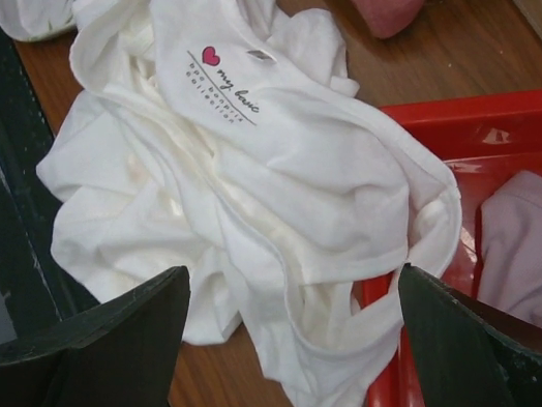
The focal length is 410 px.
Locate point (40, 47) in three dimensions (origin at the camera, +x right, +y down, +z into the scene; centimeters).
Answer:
(-23.0, -15.6, 42.7)

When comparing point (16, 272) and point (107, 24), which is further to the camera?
point (16, 272)

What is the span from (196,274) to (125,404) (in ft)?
0.708

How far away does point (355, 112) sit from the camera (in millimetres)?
240

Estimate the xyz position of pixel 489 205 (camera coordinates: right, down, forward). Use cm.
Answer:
(15.0, 0.1, 26.9)

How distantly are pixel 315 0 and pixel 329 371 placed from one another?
0.293 m

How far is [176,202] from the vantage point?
31.1 cm

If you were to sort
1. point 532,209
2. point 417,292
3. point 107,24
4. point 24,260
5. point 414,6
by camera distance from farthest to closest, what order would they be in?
point 24,260 → point 107,24 → point 414,6 → point 532,209 → point 417,292

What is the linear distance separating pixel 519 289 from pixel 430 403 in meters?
0.174

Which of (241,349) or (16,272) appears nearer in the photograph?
(241,349)

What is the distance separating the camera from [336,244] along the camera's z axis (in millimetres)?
244

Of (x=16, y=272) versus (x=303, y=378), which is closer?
(x=303, y=378)

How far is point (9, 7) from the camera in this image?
43.2 centimetres

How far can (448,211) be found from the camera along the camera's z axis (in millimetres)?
238

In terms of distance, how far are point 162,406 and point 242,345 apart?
220 mm

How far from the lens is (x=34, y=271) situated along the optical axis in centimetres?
39.1

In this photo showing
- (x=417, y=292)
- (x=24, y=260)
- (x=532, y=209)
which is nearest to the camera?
(x=417, y=292)

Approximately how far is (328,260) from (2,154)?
1.171 feet

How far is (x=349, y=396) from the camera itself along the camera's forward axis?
0.230 meters

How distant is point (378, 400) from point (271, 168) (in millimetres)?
155

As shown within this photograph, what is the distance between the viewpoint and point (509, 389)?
0.221 ft

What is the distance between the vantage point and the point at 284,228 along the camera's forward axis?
0.875 feet

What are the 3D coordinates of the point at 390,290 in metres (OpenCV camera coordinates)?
(0.069, 0.050, 0.229)
